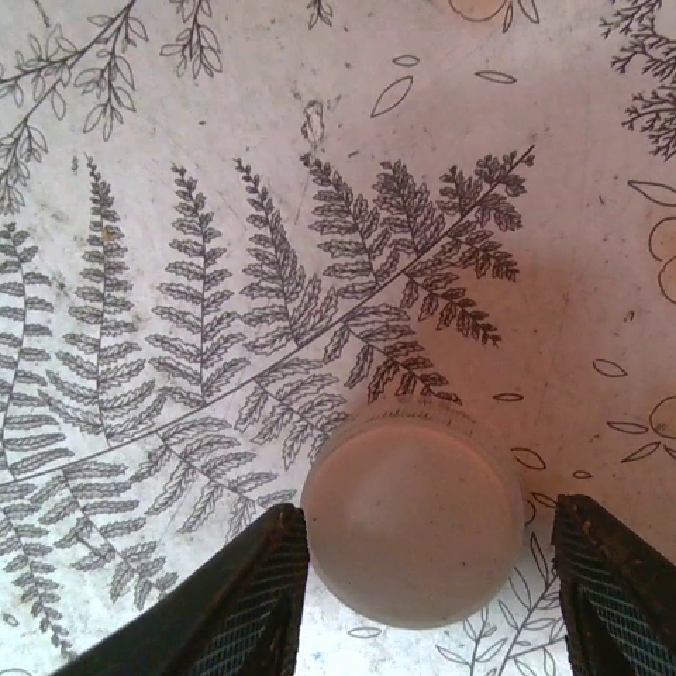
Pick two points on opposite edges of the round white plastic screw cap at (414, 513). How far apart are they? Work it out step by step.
True size ≈ 3.7 cm
Opposite edges: (308, 533), (521, 494)
Size in the image = √((521 − 308)² + (533 − 494)²) = 217 px
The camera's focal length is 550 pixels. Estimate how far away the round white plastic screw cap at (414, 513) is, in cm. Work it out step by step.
Depth = focal length × true size ÷ size in the image = 550 × 3.7 ÷ 217 = 9.4 cm
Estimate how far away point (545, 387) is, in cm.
9.8
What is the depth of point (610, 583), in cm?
6.9
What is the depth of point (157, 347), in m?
0.108
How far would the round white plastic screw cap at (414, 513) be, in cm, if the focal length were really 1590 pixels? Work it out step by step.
Depth = focal length × true size ÷ size in the image = 1590 × 3.7 ÷ 217 = 27.1 cm
